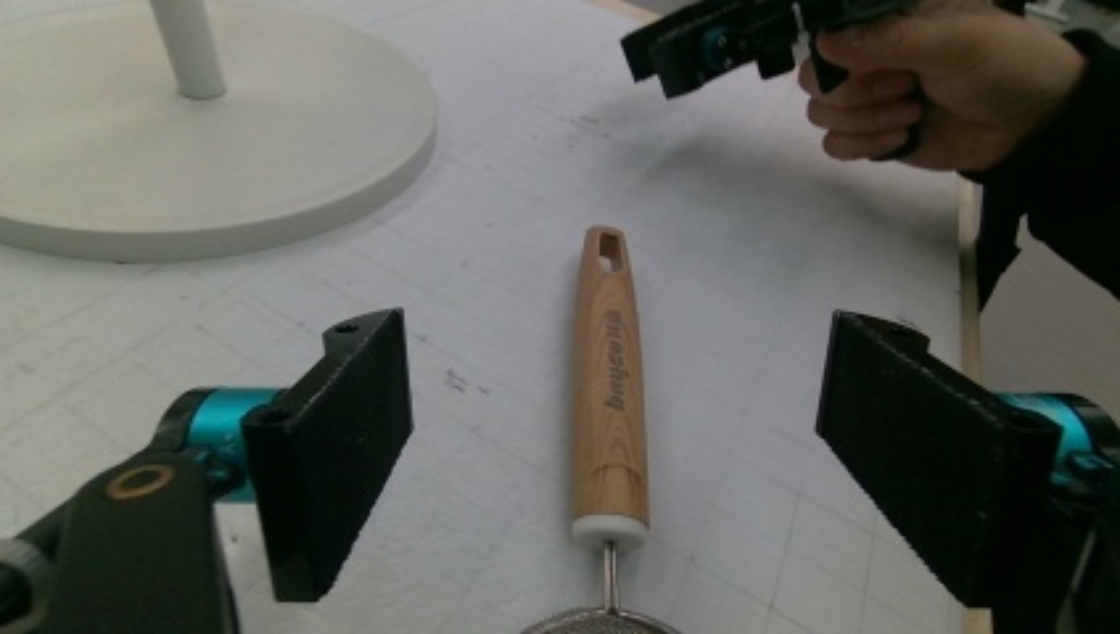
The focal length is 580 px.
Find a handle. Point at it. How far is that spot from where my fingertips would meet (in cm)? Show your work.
Where the fingertips would meet: at (609, 355), depth ≈ 11.4 cm
Handle: at (608, 400), depth ≈ 17.1 cm
Ahead = object depth - fingertip depth = 17.1 - 11.4 = 5.7 cm
Right of the fingertips ≈ 0.5 cm
Down from the fingertips ≈ 1.7 cm
Distance = √(ahead² + right² + down²) = √(5.7² + 0.5² + 1.7²) = 6.0 cm
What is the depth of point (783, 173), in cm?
32.9
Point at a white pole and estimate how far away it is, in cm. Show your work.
Pixel: (204, 77)
Edges: (167, 54), (212, 39)
Size in the image = √((212 - 167)² + (54 - 39)²) = 47 px
Actual size ≈ 1.9 cm
Depth = focal length · actual size / size in the image = 580 · 1.9 / 47 = 23.4 cm
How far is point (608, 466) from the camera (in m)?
0.157
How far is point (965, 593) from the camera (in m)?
0.071
